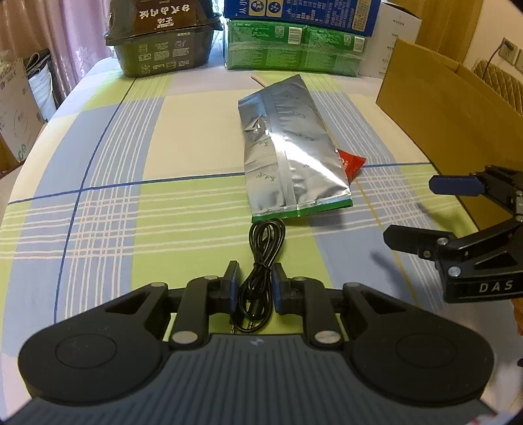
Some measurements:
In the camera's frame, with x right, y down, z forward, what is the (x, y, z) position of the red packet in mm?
(96, -46, 230)

